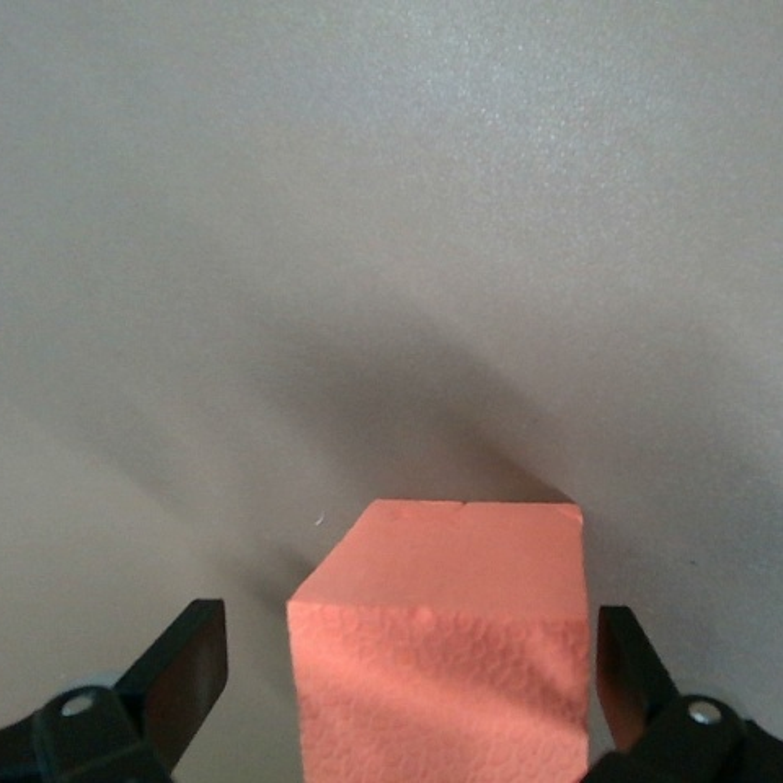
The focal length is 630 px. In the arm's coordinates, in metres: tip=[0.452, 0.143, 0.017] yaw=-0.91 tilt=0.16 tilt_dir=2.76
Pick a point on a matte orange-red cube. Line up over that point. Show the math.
Matte orange-red cube: pixel (444, 645)
Spot straight below the gripper: (412, 637)
Gap right in the picture ≈ 0.015 m
Gap up in the picture ≈ 0.020 m
Picture right, in the arm's axes = (cos(yaw), sin(yaw)) = (cos(-0.91), sin(-0.91)) = (0.614, -0.790)
Picture up, in the arm's axes = (-sin(yaw), cos(yaw)) = (0.790, 0.614)
Move = gap right · picture right + gap up · picture up = 0.015 · (0.614, -0.790) + 0.020 · (0.790, 0.614) = (0.025, 0.000) m
Goal = tip + move = (0.452, 0.143) + (0.025, 0.000) = (0.477, 0.143) m
Distance to move = √(0.025² + 0.000²) = 0.025 m
Lined up to begin with (within 0.02 m)? 0.025 ≥ 0.02, so no
